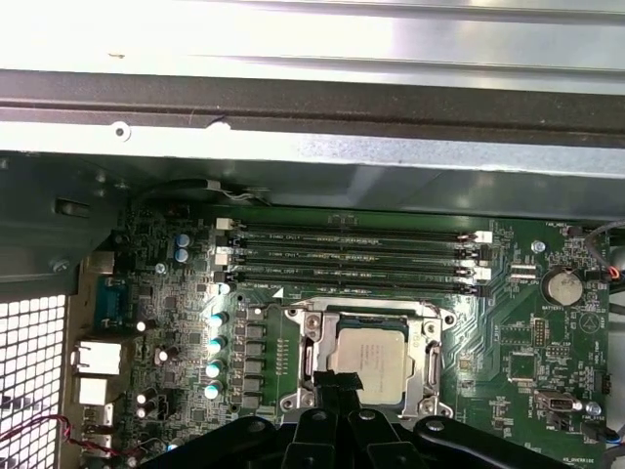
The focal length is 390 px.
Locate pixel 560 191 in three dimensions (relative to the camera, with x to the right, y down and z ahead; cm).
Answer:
(9.9, -1.9, 15.4)

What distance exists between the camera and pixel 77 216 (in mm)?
163

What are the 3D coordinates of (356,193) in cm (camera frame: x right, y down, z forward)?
(2.1, -2.2, 18.4)

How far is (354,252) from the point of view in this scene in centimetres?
23.3

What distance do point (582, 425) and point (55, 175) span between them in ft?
0.99

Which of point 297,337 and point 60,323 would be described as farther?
point 297,337

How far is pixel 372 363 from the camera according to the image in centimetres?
22.3

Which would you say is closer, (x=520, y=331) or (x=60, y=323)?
(x=60, y=323)

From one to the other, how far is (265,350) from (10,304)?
128 millimetres

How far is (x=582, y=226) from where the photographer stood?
0.756 ft

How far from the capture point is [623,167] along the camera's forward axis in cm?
8.6

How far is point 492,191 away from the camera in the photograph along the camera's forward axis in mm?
163

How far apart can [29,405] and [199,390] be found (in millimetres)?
85

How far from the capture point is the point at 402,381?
0.22m

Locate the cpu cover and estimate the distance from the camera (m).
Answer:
[314, 355], 0.225 m

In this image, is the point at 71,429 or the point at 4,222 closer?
the point at 4,222

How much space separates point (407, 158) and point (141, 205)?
0.20m

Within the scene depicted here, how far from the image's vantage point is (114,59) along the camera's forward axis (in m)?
0.26
